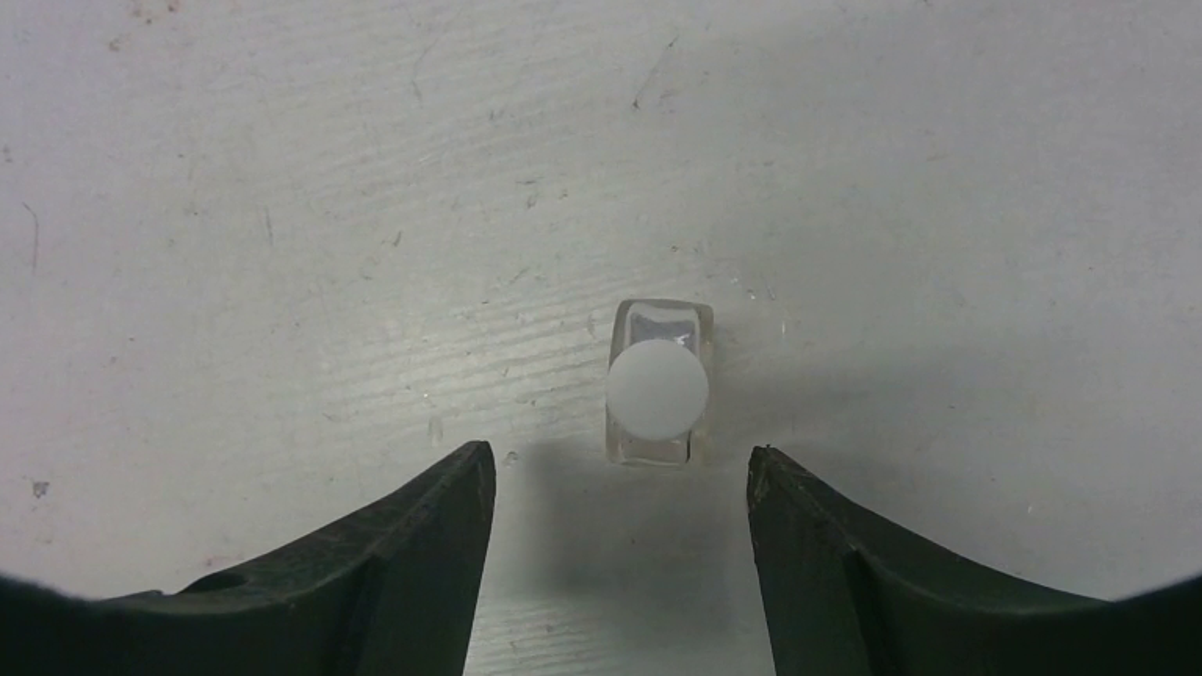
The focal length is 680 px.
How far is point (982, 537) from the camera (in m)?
0.16
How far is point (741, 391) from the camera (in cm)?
17.0
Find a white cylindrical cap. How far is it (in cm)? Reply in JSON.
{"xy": [659, 376], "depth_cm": 10.2}
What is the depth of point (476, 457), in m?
0.13
